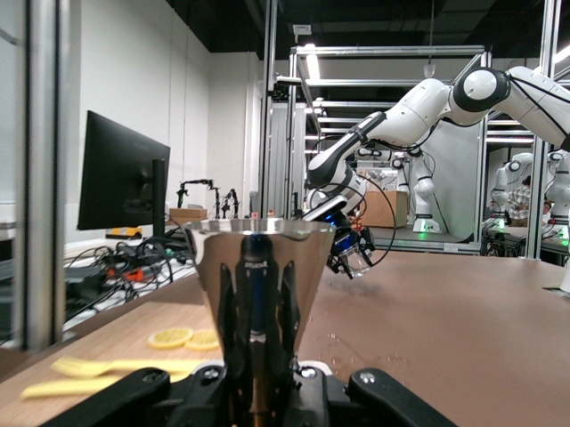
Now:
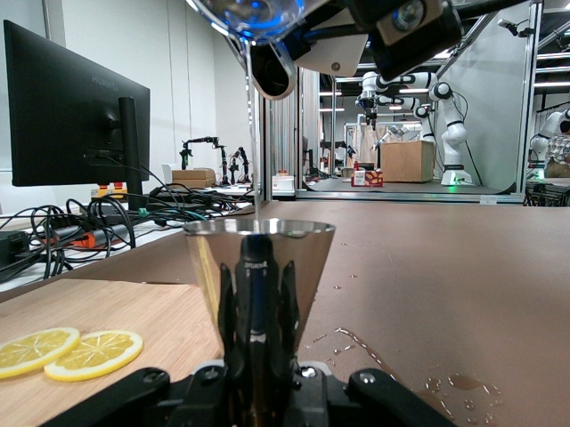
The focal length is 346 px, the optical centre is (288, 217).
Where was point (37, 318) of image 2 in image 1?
[155, 322]
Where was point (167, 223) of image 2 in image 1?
[187, 262]
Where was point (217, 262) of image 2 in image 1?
moved
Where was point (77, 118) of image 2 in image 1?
[122, 176]
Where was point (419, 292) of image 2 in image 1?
[380, 315]
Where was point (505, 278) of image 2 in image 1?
[437, 308]
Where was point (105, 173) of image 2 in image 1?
[136, 218]
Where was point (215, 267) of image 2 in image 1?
moved
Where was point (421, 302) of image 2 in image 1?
[380, 321]
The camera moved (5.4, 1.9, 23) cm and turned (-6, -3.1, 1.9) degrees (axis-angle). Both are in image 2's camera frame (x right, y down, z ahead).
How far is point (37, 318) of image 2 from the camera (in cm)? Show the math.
Same point in image 1: (155, 322)
Lens distortion: small
Without the rotation = (155, 322) rotated by (6, 3.1, -1.9) degrees = (182, 286)
Parallax in x = 182 - 37 = 145 px
Pixels from centre = 182 - 288 = -106 px
Depth = (focal length · move right - pixels from centre · move ahead) / parallax = (346 · 5.4 - (-106) · 23) / 145 = (1868.4 - (-2438)) / 145 = 4306.4 / 145 = 29.7 cm
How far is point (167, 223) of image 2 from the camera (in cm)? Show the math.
Same point in image 1: (187, 262)
Lens distortion: small
Without the rotation = (187, 262) rotated by (6, 3.1, -1.9) degrees = (209, 228)
Parallax in x = 209 - 167 = 42 px
Pixels from centre = 209 - 288 = -79 px
Depth = (focal length · move right - pixels from centre · move ahead) / parallax = (346 · 5.4 - (-79) · 23) / 42 = (1868.4 - (-1817)) / 42 = 3685.4 / 42 = 87.7 cm
